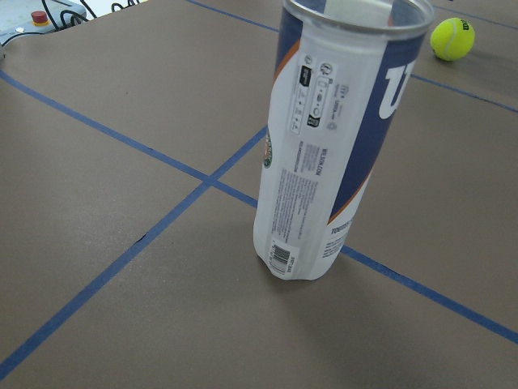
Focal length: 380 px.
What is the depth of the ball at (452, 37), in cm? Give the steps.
Real span: about 6.6 cm
Endpoints: (444, 21), (462, 57)
Span in the image = sqrt((462 - 444)^2 + (57 - 21)^2) = 40 px
Distance = focal length * real span / span in the image = 380 * 6.6 / 40 = 62.7 cm
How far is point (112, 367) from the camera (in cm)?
25.3
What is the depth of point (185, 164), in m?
0.404
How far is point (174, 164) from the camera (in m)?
0.402
